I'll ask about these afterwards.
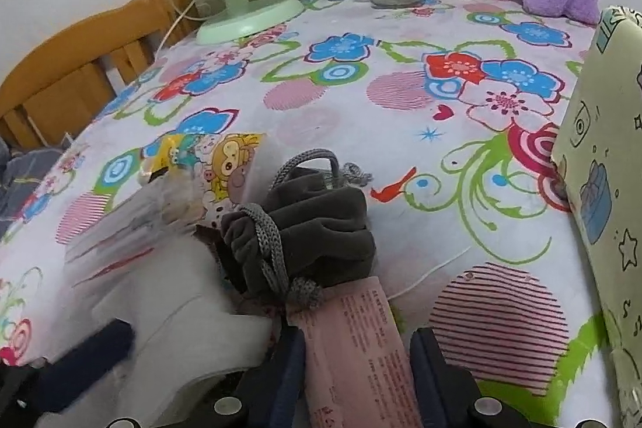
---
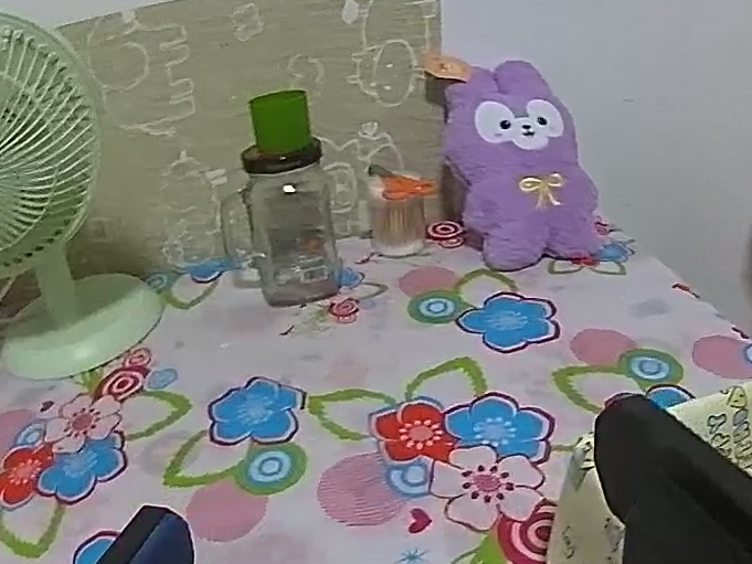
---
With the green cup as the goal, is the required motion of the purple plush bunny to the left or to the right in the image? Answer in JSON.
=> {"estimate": "left"}
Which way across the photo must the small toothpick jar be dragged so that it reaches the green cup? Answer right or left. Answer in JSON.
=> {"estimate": "left"}
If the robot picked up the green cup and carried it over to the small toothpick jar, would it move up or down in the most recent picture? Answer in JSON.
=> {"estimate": "down"}
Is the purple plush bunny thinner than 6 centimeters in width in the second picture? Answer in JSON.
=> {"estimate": false}
